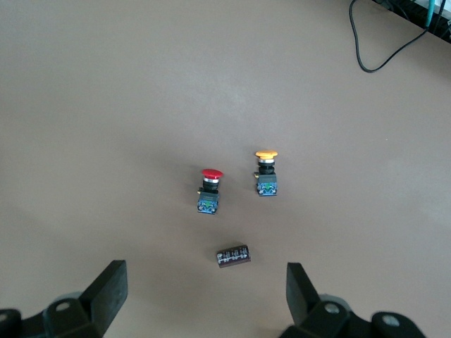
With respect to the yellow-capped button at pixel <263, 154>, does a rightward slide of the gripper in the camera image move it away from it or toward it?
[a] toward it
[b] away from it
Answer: [a]
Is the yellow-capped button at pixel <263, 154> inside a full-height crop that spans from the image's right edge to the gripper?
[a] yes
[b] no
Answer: [a]
